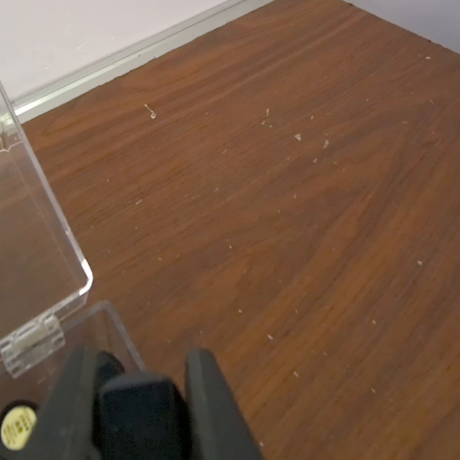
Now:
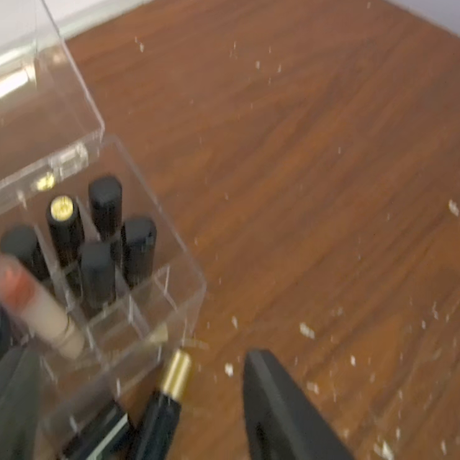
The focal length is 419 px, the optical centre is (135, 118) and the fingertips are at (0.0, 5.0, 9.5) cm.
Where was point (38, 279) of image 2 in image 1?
out of view
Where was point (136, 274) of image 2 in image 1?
out of view
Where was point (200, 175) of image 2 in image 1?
[232, 301]
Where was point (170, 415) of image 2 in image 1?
out of view
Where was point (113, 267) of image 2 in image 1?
out of view
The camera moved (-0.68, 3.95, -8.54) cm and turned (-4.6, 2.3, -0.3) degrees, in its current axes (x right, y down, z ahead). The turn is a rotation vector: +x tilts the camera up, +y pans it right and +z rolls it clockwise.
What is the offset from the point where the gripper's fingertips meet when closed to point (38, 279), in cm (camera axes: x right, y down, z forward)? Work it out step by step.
Same point in image 1: out of view, so can't triangulate
Estimated depth ≈ 23.2 cm
Right of the camera ≈ -5.4 cm
Down from the camera ≈ 8.2 cm
From the fingertips = (right, down, depth) − fingertips = (-5.4, 8.2, 23.2) − (0.0, 5.0, 9.5) = (-5.4, 3.2, 13.7) cm
Would closing now pinch that exact spot? no
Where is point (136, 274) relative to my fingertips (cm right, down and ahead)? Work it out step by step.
Same point in image 1: out of view, so can't triangulate
Estimated depth ≈ 25.0 cm
Right of the camera ≈ 0.0 cm
Down from the camera ≈ 8.6 cm
From the fingertips = (right, down, depth) − fingertips = (0.0, 8.6, 25.0) − (0.0, 5.0, 9.5) = (0.0, 3.6, 15.5) cm
Would closing now pinch that exact spot? no
